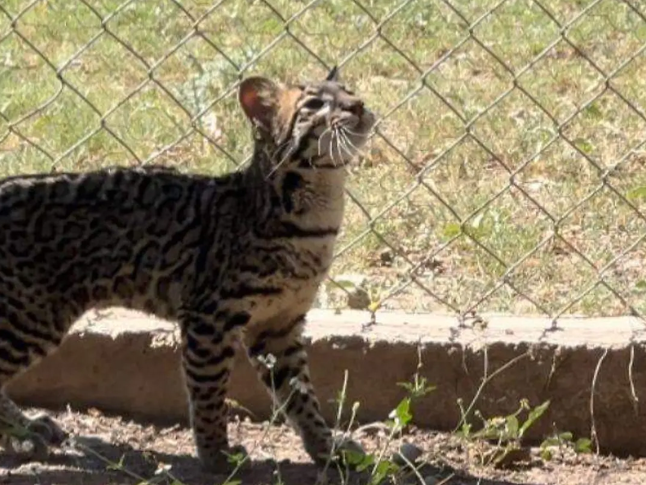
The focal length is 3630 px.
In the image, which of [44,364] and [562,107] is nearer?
[44,364]

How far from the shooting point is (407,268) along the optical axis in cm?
1298

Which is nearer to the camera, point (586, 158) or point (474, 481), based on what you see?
point (474, 481)

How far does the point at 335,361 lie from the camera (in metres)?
10.6

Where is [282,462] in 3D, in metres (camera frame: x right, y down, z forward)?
(-0.11, 0.62, 10.21)

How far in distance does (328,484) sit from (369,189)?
172 inches

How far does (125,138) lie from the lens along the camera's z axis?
597 inches

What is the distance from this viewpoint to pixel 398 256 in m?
13.0

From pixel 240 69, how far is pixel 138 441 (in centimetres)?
430

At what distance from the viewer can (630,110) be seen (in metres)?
15.4

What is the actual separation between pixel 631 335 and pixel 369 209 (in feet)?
10.8

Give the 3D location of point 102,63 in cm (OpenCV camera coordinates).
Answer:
(-104, -84, 1708)

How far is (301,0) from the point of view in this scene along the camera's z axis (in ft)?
61.5

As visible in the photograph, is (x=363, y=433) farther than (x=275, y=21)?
No

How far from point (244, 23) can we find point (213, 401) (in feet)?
26.9

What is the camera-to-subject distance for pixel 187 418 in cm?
1081

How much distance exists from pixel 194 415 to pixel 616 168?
8.69 feet

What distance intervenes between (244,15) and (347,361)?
789 cm

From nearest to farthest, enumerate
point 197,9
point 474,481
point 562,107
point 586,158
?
point 474,481
point 586,158
point 562,107
point 197,9

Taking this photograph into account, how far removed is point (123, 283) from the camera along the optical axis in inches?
403

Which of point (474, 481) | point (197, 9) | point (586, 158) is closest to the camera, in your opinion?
point (474, 481)

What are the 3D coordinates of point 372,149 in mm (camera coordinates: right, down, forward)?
(204, -379, 14842)

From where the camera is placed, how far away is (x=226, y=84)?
52.6 feet
